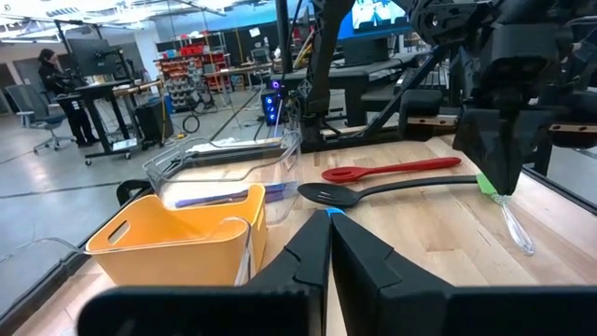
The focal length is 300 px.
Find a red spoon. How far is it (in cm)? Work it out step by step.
Position in the image: (342, 174)
Endpoints: (322, 176), (458, 164)
Apparent span = √((458 − 322)² + (176 − 164)²) = 137 px
Real span ≈ 25.2 cm
Depth = focal length × real span / apparent span = 300 × 25.2 / 137 = 55.2 cm
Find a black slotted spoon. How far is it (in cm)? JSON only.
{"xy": [332, 195], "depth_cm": 50.6}
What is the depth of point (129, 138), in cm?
356.6
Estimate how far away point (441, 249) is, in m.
0.367
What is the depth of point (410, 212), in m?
0.446
